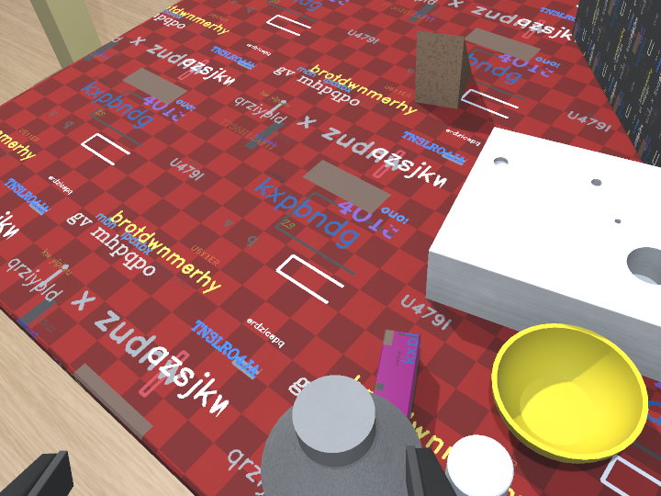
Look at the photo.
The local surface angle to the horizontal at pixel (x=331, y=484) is 55 deg.
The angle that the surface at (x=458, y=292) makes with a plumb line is 0 deg.
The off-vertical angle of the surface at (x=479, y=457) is 90 deg.
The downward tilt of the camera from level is 50 deg.
